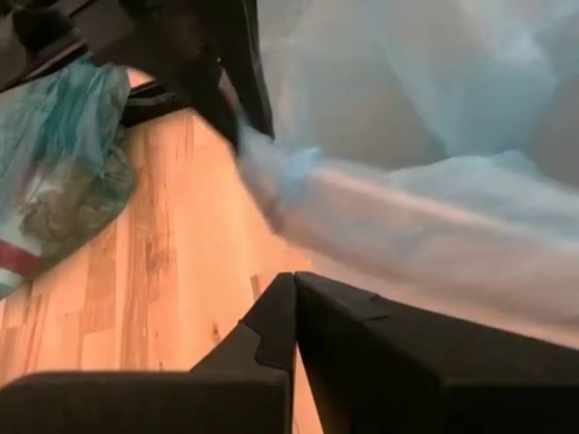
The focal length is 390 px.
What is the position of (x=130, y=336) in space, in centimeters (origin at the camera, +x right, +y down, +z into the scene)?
(-19.1, 14.4, 45.2)

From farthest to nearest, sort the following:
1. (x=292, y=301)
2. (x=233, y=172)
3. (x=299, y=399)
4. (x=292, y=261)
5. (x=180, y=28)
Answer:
(x=233, y=172)
(x=292, y=261)
(x=299, y=399)
(x=180, y=28)
(x=292, y=301)

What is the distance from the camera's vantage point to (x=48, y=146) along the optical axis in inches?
19.56

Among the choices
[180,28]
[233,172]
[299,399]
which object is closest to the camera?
[180,28]

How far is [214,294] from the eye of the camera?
1.511ft

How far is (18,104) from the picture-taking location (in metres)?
0.50

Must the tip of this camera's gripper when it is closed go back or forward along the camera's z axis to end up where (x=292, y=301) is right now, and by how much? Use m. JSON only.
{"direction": "back", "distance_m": 0.024}

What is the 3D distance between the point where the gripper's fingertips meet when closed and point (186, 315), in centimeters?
37.8

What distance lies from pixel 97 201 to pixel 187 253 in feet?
0.52

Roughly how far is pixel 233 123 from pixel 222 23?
45 millimetres

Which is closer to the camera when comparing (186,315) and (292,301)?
(292,301)

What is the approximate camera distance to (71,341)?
0.46 m

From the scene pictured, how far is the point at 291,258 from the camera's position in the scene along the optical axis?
466 millimetres

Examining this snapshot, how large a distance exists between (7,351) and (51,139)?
0.933 ft

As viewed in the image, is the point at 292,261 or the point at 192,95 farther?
the point at 292,261

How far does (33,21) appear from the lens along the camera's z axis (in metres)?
0.16

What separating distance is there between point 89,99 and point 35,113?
7.3 centimetres

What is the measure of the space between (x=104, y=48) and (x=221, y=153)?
0.42m

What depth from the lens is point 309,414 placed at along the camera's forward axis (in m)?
0.38

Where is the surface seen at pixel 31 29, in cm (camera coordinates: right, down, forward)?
(-11.3, -8.2, 16.0)

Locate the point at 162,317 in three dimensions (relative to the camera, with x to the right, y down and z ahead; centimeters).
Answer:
(-15.4, 12.2, 45.8)

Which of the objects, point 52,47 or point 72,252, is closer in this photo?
point 52,47

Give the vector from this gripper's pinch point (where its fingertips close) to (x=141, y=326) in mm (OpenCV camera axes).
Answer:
(-179, 113, 346)

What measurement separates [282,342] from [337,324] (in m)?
0.01

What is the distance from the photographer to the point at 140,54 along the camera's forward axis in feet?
0.53

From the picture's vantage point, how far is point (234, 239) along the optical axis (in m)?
0.49

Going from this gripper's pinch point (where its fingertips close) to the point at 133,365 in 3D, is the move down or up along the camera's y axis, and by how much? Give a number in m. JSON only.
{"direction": "down", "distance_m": 0.153}
